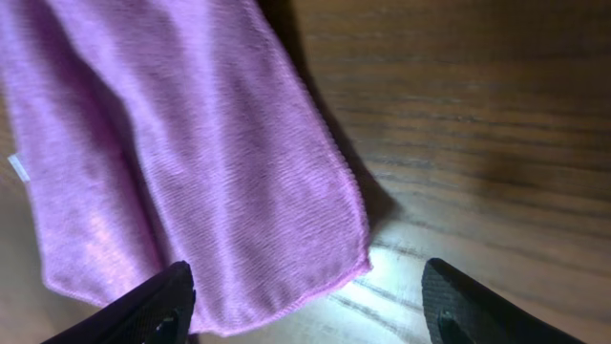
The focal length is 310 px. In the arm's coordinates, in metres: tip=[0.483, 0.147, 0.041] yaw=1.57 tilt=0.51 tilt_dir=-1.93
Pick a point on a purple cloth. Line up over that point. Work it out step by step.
Purple cloth: pixel (158, 98)
Spot straight below the gripper: (349, 231)
Offset right in the picture ≈ -0.100 m
Offset up in the picture ≈ 0.053 m
Picture right, in the arm's axes = (cos(yaw), sin(yaw)) = (cos(1.57), sin(1.57)) = (0.001, 1.000)
Picture up, in the arm's axes = (-sin(yaw), cos(yaw)) = (-1.000, 0.001)
Move = offset right * picture right + offset up * picture up = -0.100 * (0.001, 1.000) + 0.053 * (-1.000, 0.001) = (-0.053, -0.100) m
New position = tip + move = (0.483, 0.147) + (-0.053, -0.100) = (0.430, 0.047) m
Length of the move = sqrt((-0.053)^2 + (-0.100)^2) = 0.113 m
Already lined up (within 0.02 m)? 0.113 >= 0.02, so no
